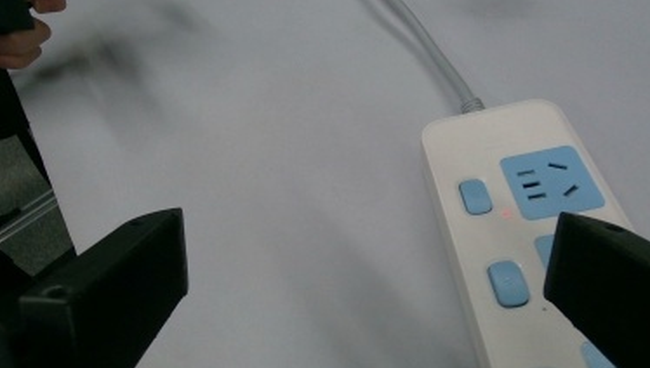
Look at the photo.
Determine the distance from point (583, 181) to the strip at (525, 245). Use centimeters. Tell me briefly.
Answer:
A string stretched from point (583, 181) to the strip at (525, 245) would measure 4.1 cm.
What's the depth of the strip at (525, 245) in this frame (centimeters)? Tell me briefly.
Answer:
The strip at (525, 245) has a depth from the camera of 15.5 cm.
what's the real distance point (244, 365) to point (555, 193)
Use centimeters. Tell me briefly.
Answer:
The segment joining point (244, 365) and point (555, 193) has a length of 16.6 cm.
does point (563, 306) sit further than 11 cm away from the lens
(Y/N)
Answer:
N.
